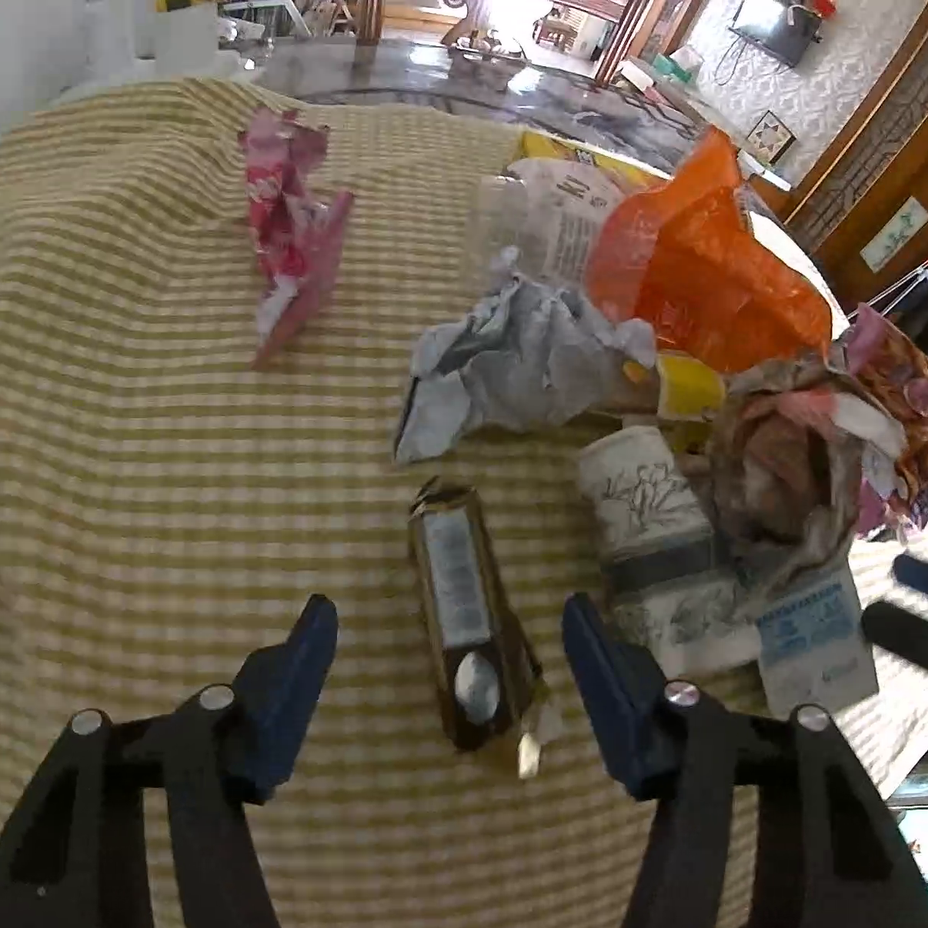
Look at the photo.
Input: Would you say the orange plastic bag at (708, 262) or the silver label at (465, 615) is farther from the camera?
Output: orange plastic bag
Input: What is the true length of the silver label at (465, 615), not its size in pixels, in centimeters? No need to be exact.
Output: 4
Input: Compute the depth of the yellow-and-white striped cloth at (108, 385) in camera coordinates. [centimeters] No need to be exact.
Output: 16
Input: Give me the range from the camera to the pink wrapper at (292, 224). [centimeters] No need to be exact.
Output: 18
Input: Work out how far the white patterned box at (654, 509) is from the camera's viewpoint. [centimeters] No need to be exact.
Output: 14
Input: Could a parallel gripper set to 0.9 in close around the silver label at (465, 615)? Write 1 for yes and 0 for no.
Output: 1
